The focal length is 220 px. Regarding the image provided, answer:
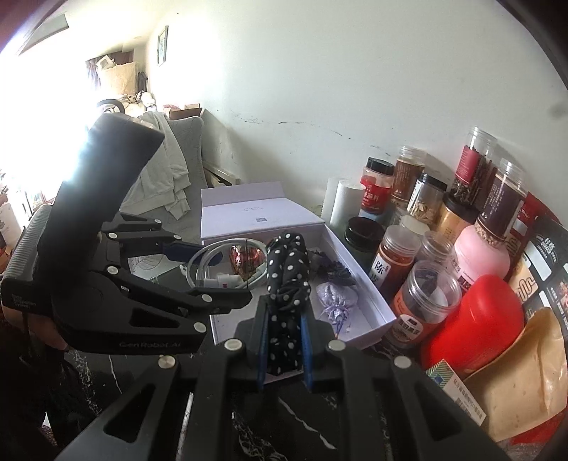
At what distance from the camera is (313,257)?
0.37m

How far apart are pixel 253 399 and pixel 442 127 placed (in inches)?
22.15

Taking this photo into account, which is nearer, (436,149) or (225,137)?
(436,149)

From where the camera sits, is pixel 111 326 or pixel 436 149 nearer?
pixel 111 326

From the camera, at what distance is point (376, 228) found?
0.39 m

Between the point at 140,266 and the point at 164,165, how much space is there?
0.44m

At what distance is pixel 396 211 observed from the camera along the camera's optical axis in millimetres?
405

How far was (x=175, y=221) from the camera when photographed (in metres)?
0.89

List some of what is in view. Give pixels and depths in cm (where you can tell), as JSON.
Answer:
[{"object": "cable", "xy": [213, 280]}, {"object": "lilac sachet", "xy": [334, 301], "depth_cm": 30.5}, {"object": "black polka-dot scrunchie", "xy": [287, 268], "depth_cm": 12.4}]

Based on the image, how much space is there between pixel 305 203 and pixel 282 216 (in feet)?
0.90

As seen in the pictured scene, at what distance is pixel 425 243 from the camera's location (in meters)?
0.29

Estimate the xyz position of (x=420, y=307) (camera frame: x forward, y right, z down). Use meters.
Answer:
(0.231, 0.177, 0.082)

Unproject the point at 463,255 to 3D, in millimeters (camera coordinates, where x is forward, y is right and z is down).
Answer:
(247, 276, 17)

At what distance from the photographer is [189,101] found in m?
1.07

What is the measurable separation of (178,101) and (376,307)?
170.0cm

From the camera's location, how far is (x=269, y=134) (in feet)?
2.27

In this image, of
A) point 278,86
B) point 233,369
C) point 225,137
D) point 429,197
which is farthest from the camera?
point 225,137

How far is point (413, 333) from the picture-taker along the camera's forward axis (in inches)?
9.99
